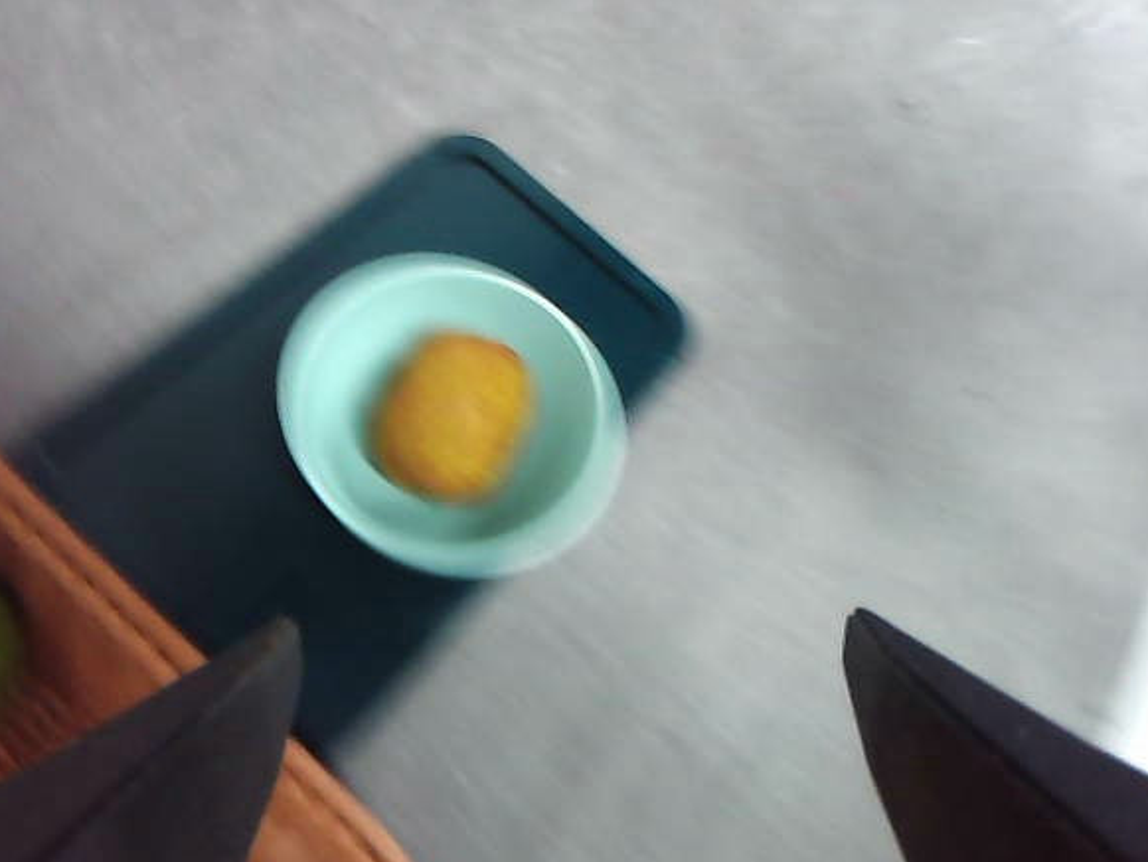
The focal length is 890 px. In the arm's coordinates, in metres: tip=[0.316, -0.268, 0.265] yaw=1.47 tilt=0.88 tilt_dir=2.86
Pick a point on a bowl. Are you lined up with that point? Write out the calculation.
Bowl: pixel (360, 325)
Going straight down, the gripper lands at: (445, 816)
Gap right in the image ≈ -0.049 m
Gap up in the image ≈ 0.176 m
Image right, in the arm's axes = (cos(yaw), sin(yaw)) = (cos(1.47), sin(1.47)) = (0.101, 0.995)
Image up, in the arm's axes = (-sin(yaw), cos(yaw)) = (-0.995, 0.101)
Move = gap right · image right + gap up · image up = -0.049 · (0.101, 0.995) + 0.176 · (-0.995, 0.101) = (-0.180, -0.031) m
New position = tip + move = (0.316, -0.268) + (-0.180, -0.031) = (0.136, -0.299) m
Distance to move = √((-0.180)² + (-0.031)²) = 0.183 m
Lined up (within 0.02 m)? 0.183 ≥ 0.02, so no
